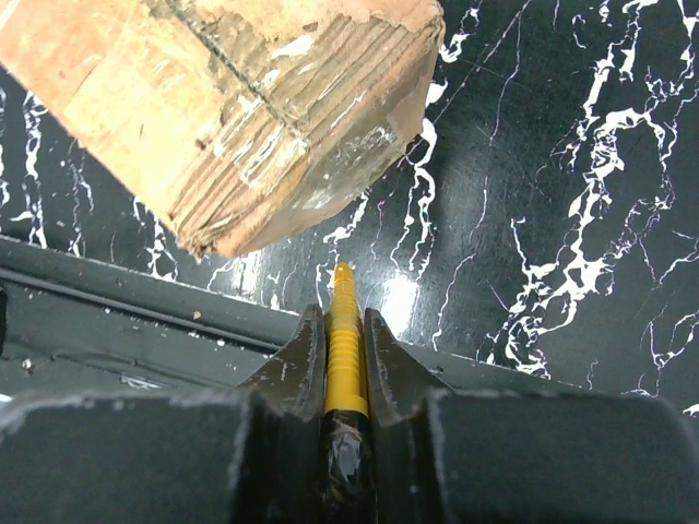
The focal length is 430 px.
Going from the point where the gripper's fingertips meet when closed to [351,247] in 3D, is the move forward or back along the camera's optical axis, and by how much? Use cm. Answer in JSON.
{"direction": "forward", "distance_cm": 20.5}

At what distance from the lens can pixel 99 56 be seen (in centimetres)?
13.0

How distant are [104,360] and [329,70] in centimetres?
39.4

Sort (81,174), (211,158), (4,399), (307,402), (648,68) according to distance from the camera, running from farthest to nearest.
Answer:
(4,399)
(81,174)
(648,68)
(211,158)
(307,402)

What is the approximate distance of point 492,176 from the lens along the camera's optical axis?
32.8 centimetres

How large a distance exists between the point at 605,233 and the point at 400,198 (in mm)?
159

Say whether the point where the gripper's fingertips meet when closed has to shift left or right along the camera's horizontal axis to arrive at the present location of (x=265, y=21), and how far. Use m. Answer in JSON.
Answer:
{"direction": "left", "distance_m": 0.024}

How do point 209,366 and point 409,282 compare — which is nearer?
point 409,282

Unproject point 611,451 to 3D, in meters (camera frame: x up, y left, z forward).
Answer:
(-0.014, -0.019, 0.032)

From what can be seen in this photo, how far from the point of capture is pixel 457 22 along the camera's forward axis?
1.012 ft

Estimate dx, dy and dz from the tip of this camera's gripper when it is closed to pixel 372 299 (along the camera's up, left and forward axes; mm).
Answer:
(-8, -18, 212)

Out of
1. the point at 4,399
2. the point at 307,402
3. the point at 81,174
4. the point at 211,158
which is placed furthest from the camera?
the point at 4,399

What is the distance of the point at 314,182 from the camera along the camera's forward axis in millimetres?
148

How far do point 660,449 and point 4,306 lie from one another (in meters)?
0.522

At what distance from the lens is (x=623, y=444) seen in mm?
32

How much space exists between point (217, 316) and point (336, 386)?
314 millimetres

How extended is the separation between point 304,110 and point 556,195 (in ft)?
0.854

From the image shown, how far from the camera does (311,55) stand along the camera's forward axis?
124 millimetres

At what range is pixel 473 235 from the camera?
1.111ft

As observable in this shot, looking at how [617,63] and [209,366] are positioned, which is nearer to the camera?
[617,63]

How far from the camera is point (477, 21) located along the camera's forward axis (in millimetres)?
307

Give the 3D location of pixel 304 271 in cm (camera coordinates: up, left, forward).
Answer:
(-0.4, 4.2, 36.4)

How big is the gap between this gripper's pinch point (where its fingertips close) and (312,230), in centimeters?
21.4

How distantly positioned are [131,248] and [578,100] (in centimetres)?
38.5

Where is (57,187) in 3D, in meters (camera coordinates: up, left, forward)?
(0.071, 0.266, 0.379)

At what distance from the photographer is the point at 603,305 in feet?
1.102

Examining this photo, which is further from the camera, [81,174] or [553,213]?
[81,174]
